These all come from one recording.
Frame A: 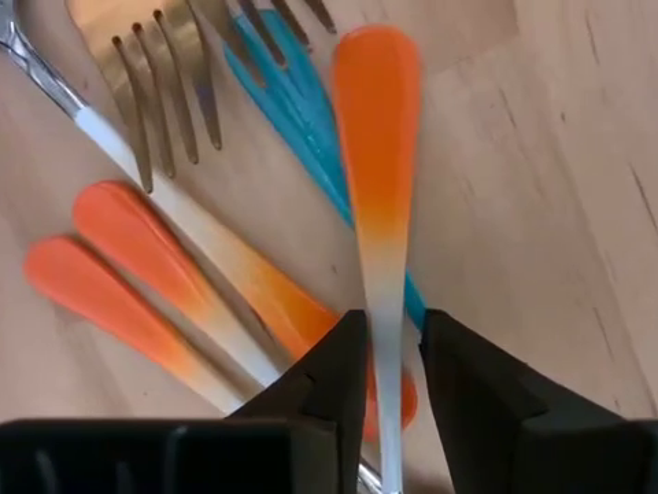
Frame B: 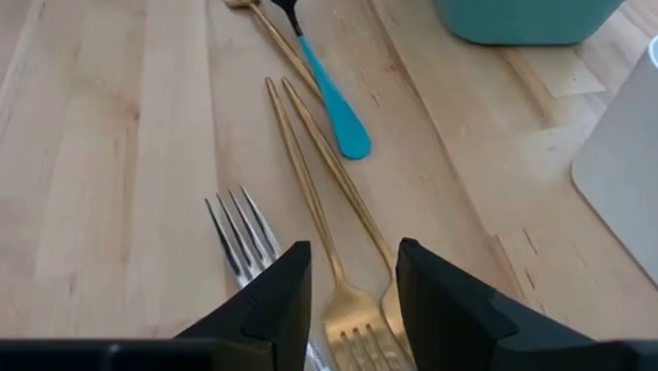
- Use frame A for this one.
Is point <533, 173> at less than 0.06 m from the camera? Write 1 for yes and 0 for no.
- 0
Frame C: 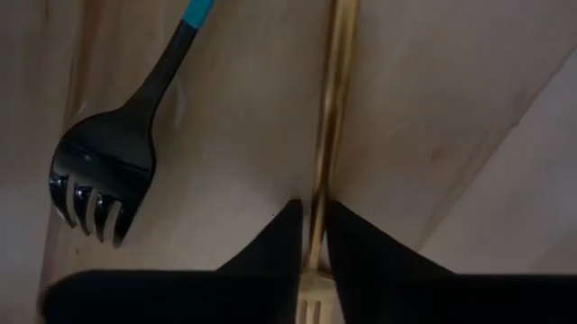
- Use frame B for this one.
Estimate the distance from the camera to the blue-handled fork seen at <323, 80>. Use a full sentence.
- From where the picture was taken, the blue-handled fork seen at <323, 80> is about 0.271 m away.
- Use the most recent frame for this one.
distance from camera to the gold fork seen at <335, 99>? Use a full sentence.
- The camera's distance to the gold fork seen at <335, 99> comes out to 0.081 m.
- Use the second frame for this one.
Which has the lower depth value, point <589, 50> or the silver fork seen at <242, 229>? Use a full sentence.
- Of point <589, 50> and the silver fork seen at <242, 229>, the shallower in depth is the silver fork seen at <242, 229>.
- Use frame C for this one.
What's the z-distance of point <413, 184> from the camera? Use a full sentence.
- The distance between the lens and point <413, 184> is 0.095 m.
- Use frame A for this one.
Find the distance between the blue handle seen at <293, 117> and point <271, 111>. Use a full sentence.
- As the crow flies, the blue handle seen at <293, 117> to point <271, 111> is 0.005 m.
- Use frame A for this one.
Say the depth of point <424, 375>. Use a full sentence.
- Point <424, 375> lies at roughly 0.107 m from the camera.
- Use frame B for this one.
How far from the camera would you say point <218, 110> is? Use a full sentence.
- From where the picture was taken, point <218, 110> is about 0.258 m away.
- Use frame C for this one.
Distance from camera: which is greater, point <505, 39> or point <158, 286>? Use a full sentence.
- Measured from the camera, the farther of point <505, 39> and point <158, 286> is point <505, 39>.
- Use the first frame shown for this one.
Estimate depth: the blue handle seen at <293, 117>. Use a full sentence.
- The blue handle seen at <293, 117> appears at a camera distance of 0.100 m.
